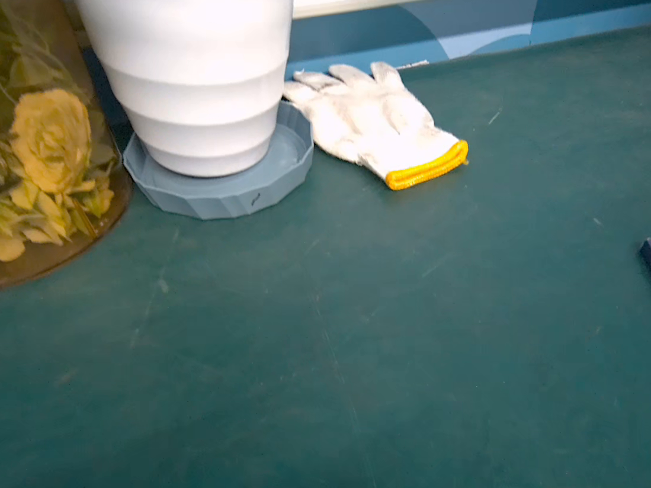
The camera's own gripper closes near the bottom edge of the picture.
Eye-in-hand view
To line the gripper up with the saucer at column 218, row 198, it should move 7.9 cm to the left and 1.2 cm up.
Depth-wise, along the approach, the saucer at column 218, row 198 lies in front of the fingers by 16.3 cm.
